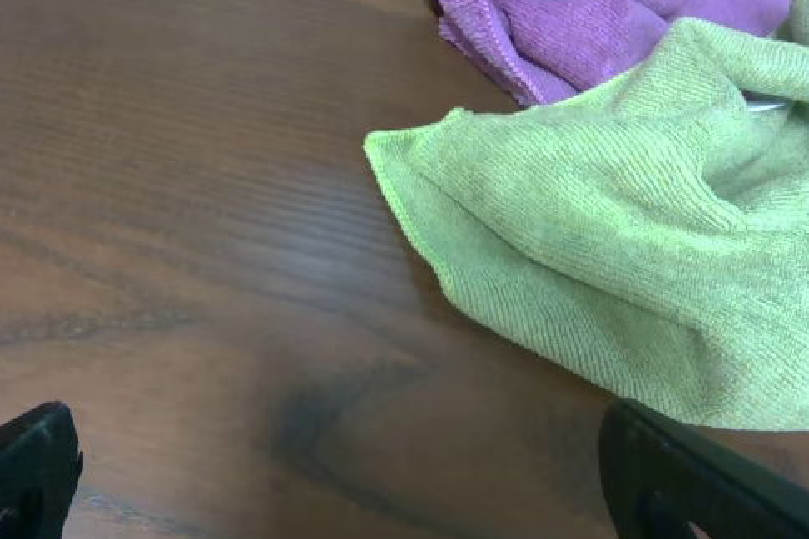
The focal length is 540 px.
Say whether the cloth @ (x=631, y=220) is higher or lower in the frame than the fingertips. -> Higher.
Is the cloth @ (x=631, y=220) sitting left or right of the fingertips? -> Right.
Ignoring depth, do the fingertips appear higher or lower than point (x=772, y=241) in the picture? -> Lower.
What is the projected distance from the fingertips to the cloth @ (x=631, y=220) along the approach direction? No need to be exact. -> 10 centimetres.
